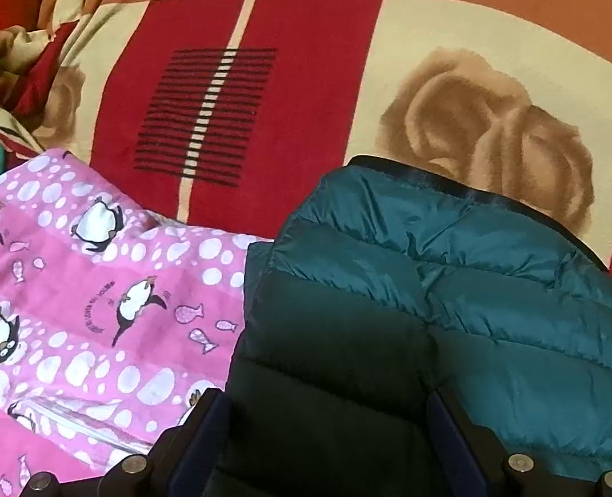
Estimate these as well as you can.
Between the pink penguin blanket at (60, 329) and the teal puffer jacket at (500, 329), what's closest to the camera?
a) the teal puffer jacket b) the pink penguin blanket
a)
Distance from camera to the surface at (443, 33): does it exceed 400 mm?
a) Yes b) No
b)
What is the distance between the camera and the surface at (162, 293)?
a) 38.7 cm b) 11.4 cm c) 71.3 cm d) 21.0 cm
d)
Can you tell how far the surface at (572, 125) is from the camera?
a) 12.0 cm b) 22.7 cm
b)
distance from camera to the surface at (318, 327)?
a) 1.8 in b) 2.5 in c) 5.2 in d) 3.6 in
c)
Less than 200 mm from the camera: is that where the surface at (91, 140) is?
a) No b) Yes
a)
